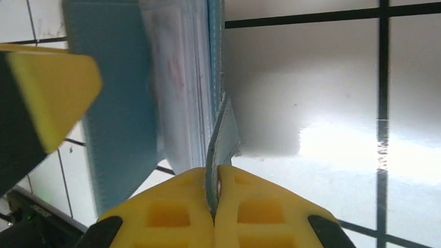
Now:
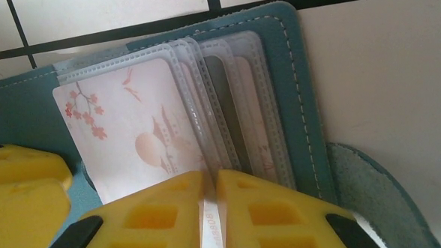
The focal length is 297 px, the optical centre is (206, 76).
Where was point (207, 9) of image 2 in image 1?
[376, 6]
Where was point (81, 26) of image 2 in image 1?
[250, 12]
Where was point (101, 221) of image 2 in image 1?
on the gripper
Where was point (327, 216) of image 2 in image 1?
on the gripper
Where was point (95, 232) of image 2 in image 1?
on the gripper
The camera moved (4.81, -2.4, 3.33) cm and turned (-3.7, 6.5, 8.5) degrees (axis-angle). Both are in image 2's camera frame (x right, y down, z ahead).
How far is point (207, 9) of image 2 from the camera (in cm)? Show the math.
Same point in image 1: (376, 6)
Lens distortion: small
Corrected for the turn = (376, 6) rotated by (3.7, -6.5, -8.5) degrees = (324, -31)
Parallax in x = 324 - 207 = 117 px
Pixels from centre = 324 - 206 = 118 px
Depth = (focal length * move right - pixels from centre * move ahead) / parallax = (297 * 4.81 - 118 * 3.33) / 117 = (1428.57 - 392.94) / 117 = 1035.63 / 117 = 8.9 cm
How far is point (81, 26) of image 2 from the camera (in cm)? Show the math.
Same point in image 1: (250, 12)
Lens distortion: small
Corrected for the turn = (250, 12) rotated by (3.7, -6.5, -8.5) degrees = (205, -11)
Parallax in x = 205 - 81 = 124 px
Pixels from centre = 205 - 206 = -1 px
Depth = (focal length * move right - pixels from centre * move ahead) / parallax = (297 * 4.81 - (-1) * 3.33) / 124 = (1428.57 - (-3.33)) / 124 = 1431.9 / 124 = 11.5 cm
